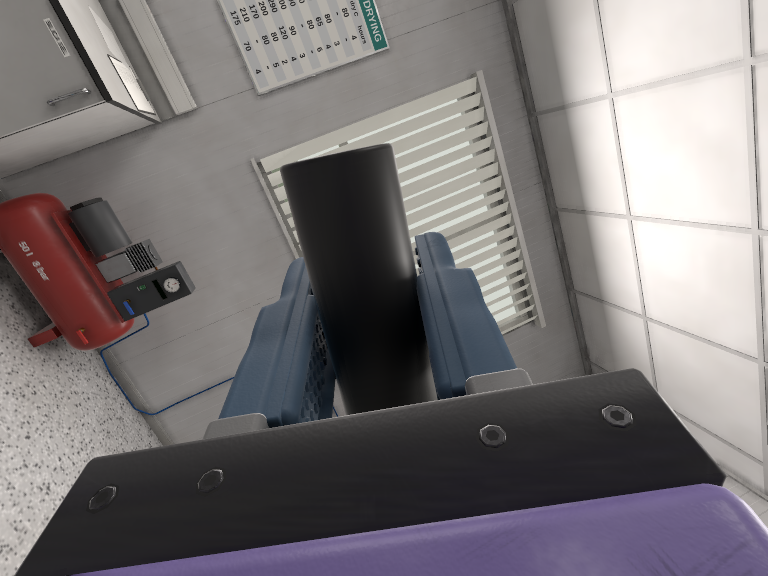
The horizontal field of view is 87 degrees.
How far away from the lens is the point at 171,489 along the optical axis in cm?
6.2

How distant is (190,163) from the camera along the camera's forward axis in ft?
7.166

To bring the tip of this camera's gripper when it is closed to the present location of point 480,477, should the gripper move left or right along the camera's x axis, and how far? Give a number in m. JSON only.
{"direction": "right", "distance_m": 0.017}

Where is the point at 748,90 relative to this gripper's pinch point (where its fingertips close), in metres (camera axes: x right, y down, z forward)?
(1.282, -0.688, 1.266)

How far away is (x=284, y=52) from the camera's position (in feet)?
7.042

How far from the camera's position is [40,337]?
72.89 inches

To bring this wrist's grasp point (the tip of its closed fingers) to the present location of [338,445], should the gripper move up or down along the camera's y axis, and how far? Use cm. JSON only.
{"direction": "down", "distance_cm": 2.9}

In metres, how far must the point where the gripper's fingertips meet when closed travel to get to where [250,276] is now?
2.396

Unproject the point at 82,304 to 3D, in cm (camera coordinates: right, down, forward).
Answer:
(-137.9, 7.5, 185.1)

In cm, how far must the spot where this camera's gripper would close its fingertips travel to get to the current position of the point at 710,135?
204.1

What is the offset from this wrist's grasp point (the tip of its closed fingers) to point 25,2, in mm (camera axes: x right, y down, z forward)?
(-1198, -954, 1204)

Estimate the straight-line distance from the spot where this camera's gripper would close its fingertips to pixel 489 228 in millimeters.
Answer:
2640

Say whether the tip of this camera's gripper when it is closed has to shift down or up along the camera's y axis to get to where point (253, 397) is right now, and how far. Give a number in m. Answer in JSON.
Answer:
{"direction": "down", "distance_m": 0.028}

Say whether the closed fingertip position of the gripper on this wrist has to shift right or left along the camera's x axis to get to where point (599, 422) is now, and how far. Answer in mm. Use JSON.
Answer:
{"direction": "right", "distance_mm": 35}

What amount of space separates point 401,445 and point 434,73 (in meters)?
2.661

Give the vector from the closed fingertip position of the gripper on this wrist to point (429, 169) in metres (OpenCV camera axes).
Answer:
(0.284, -0.723, 2.332)

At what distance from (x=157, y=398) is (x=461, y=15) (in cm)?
289.1

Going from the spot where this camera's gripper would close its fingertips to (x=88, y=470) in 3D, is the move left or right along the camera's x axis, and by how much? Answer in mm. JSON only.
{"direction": "left", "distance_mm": 46}

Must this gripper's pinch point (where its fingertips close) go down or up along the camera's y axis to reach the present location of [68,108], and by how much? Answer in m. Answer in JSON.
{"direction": "up", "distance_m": 0.643}

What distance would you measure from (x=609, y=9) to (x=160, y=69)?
2.118 metres
